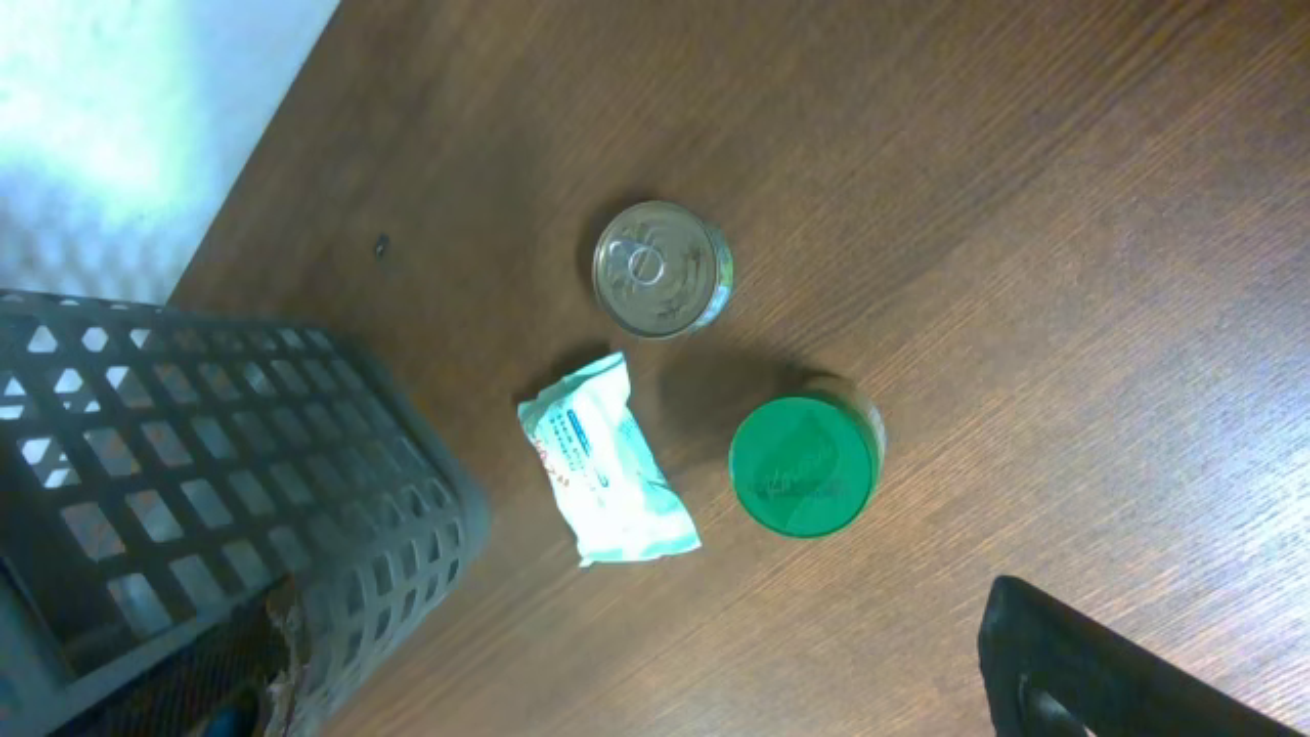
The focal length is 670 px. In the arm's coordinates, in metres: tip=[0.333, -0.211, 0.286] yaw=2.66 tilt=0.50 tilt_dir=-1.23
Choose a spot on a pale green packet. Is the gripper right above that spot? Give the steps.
Pale green packet: pixel (621, 508)
Going straight down, the gripper lands at: (832, 405)
Error right in the picture ≈ -0.120 m
Error up in the picture ≈ -0.074 m
Picture right, in the arm's axes = (cos(yaw), sin(yaw)) = (cos(2.66), sin(2.66)) = (-0.886, 0.463)
Picture up, in the arm's axes = (-sin(yaw), cos(yaw)) = (-0.463, -0.886)
Move = error right × picture right + error up × picture up = -0.120 × (-0.886, 0.463) + (-0.074) × (-0.463, -0.886) = (0.141, 0.010) m
Target = tip + move = (0.333, -0.211) + (0.141, 0.010) = (0.474, -0.201) m
Distance to move = √(0.141² + 0.010²) = 0.141 m
Lined up (within 0.02 m)? 0.141 ≥ 0.02, so no
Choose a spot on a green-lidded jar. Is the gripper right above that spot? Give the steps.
Green-lidded jar: pixel (807, 453)
Going straight down, the gripper lands at: (832, 405)
Error right in the picture ≈ -0.010 m
Error up in the picture ≈ -0.022 m
Picture right, in the arm's axes = (cos(yaw), sin(yaw)) = (cos(2.66), sin(2.66)) = (-0.886, 0.463)
Picture up, in the arm's axes = (-sin(yaw), cos(yaw)) = (-0.463, -0.886)
Move = error right × picture right + error up × picture up = -0.010 × (-0.886, 0.463) + (-0.022) × (-0.463, -0.886) = (0.019, 0.015) m
Target = tip + move = (0.333, -0.211) + (0.019, 0.015) = (0.352, -0.196) m
Distance to move = √(0.019² + 0.015²) = 0.024 m
Lined up (within 0.02 m)? 0.024 ≥ 0.02, so no
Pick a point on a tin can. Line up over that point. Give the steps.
Tin can: pixel (662, 265)
Going straight down, the gripper lands at: (832, 405)
Error right in the picture ≈ -0.099 m
Error up in the picture ≈ 0.064 m
Picture right, in the arm's axes = (cos(yaw), sin(yaw)) = (cos(2.66), sin(2.66)) = (-0.886, 0.463)
Picture up, in the arm's axes = (-sin(yaw), cos(yaw)) = (-0.463, -0.886)
Move = error right × picture right + error up × picture up = -0.099 × (-0.886, 0.463) + 0.064 × (-0.463, -0.886) = (0.058, -0.103) m
Target = tip + move = (0.333, -0.211) + (0.058, -0.103) = (0.391, -0.314) m
Distance to move = √(0.058² + (-0.103)²) = 0.118 m
Lined up to begin with (within 0.02 m)? 0.118 ≥ 0.02, so no
